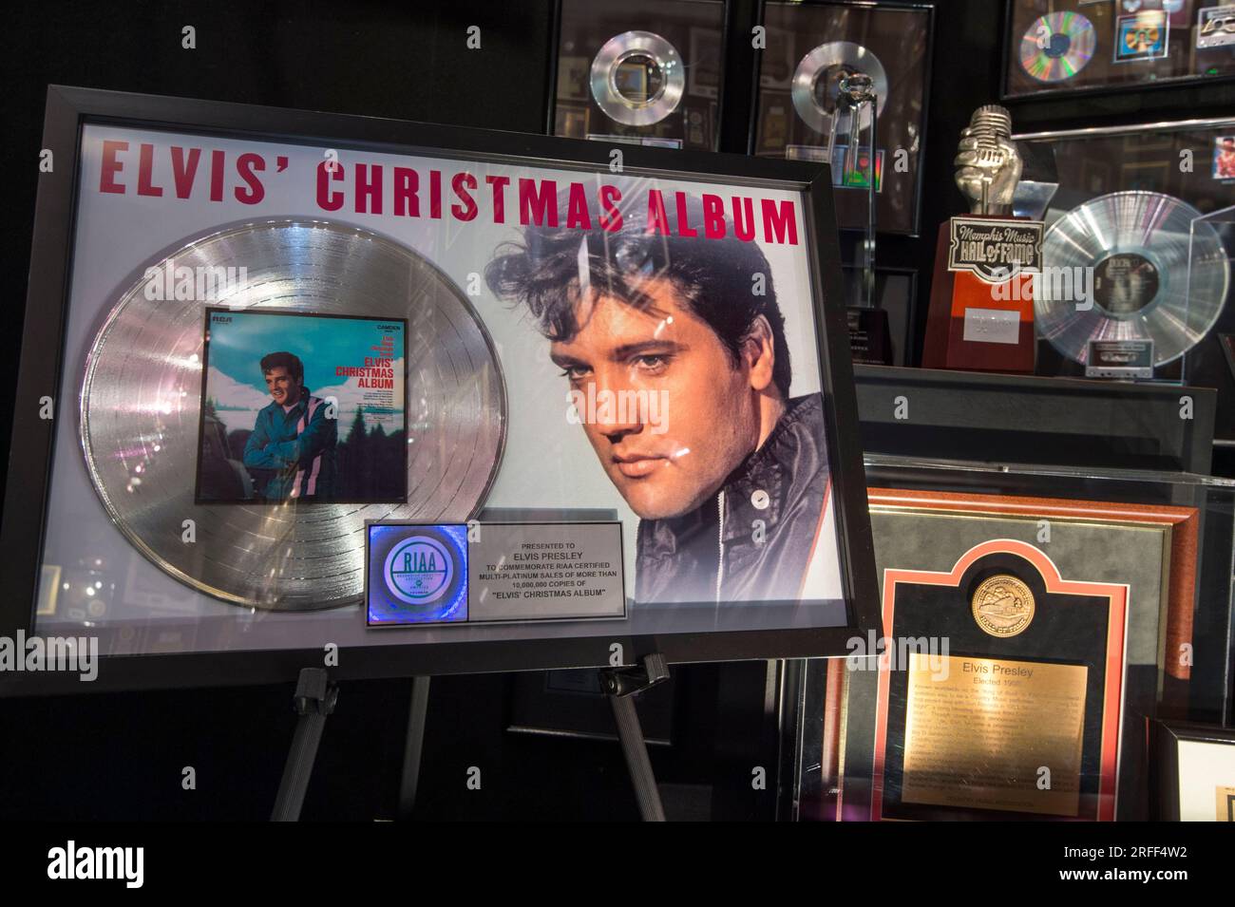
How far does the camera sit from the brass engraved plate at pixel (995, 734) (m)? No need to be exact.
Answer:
1.29 meters.
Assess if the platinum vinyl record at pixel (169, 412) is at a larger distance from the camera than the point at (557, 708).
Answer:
No.
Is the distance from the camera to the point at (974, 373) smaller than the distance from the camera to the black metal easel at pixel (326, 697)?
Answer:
No.
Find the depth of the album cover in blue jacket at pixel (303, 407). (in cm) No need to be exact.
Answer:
103 centimeters.
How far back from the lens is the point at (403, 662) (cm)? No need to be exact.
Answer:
102 centimeters.
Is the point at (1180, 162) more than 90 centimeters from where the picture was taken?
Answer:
Yes.
